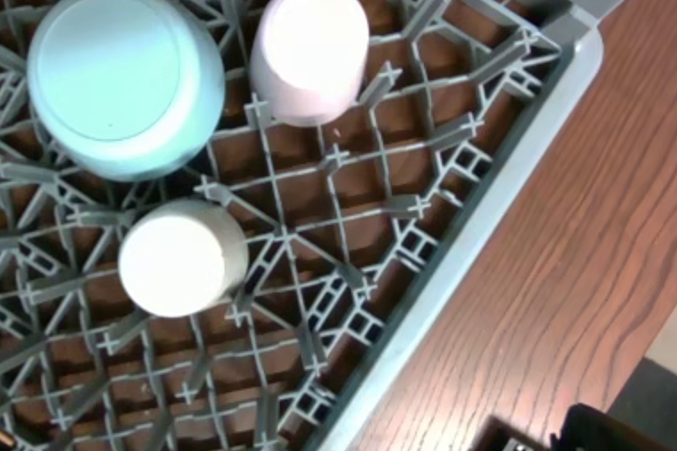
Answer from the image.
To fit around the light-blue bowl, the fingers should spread 11.3 centimeters.
